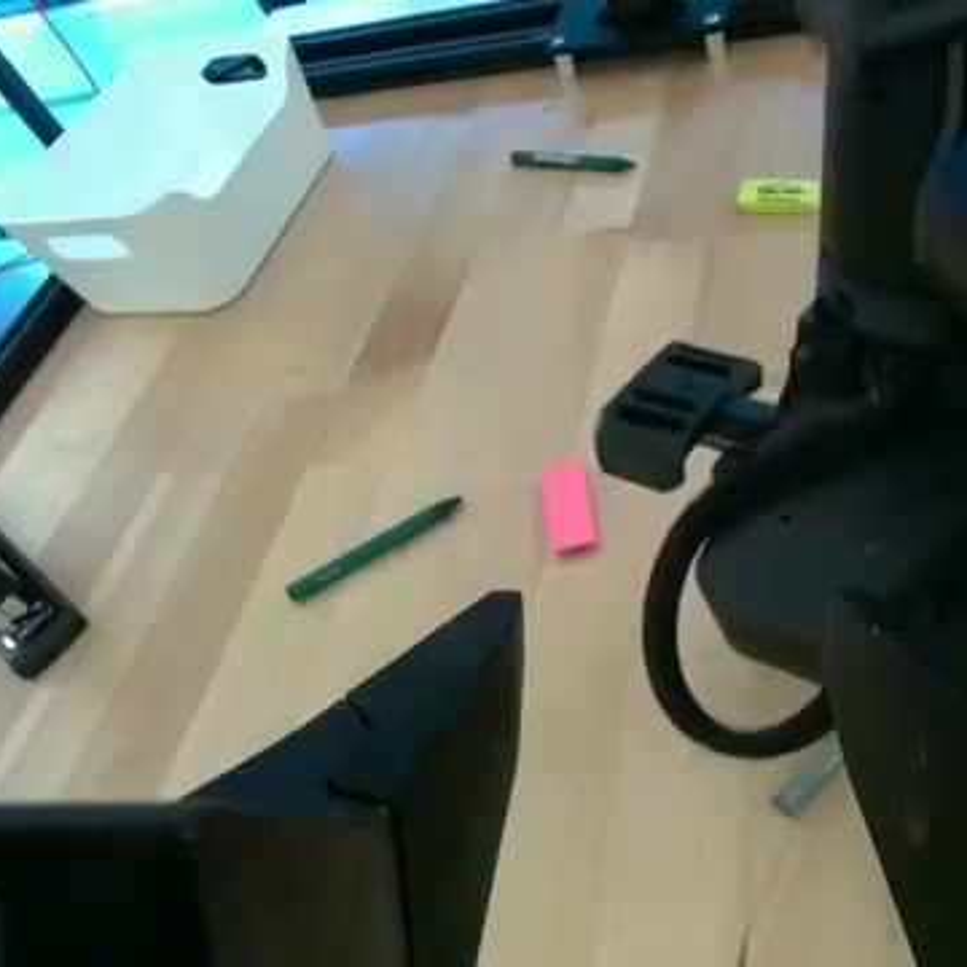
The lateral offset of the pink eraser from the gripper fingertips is 21 millimeters left.
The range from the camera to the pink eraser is 383 millimeters.
